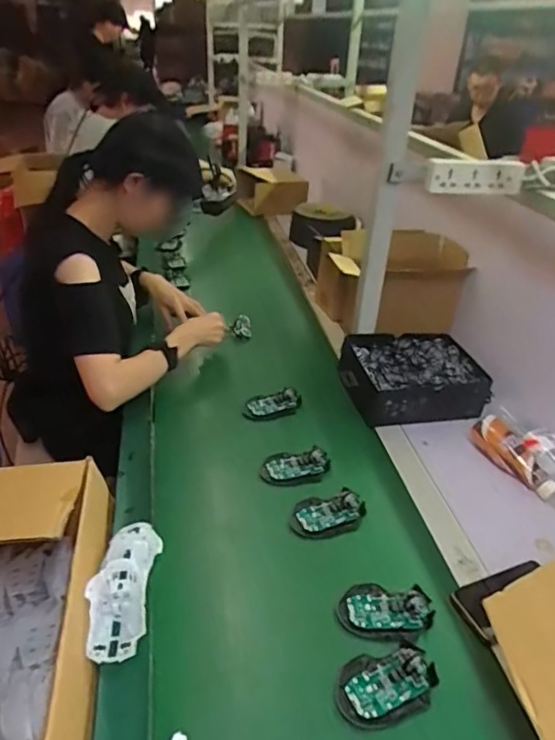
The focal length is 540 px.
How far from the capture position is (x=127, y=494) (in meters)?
0.799

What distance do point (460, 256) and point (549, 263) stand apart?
31.1 cm

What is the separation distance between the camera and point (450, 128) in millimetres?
1571

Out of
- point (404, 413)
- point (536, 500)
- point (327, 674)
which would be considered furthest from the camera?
point (404, 413)

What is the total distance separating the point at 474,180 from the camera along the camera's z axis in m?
0.906

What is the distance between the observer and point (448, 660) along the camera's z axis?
0.627 m

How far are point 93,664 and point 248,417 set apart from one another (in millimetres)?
481

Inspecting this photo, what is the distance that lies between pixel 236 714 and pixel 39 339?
883 millimetres

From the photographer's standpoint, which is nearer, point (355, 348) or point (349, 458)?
point (349, 458)

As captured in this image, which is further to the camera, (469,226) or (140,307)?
(140,307)

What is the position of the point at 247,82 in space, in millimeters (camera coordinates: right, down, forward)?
(-131, -1244, 2342)

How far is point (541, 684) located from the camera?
469 mm

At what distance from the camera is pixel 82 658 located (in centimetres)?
58.3

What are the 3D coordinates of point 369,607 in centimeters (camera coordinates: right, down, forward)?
(11.4, 29.1, 66.4)

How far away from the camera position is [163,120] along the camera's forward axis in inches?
35.89

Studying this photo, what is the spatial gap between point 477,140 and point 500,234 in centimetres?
70.7

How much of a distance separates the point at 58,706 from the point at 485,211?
100.4 cm

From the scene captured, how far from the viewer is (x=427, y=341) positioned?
3.565 ft

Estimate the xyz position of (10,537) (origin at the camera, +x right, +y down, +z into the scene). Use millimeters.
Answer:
(-305, 191, 617)

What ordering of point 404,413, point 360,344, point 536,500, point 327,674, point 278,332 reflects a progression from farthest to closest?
1. point 278,332
2. point 360,344
3. point 404,413
4. point 536,500
5. point 327,674

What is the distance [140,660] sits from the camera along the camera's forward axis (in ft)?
1.952

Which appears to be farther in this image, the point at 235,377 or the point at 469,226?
the point at 235,377

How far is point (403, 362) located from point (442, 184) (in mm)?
330
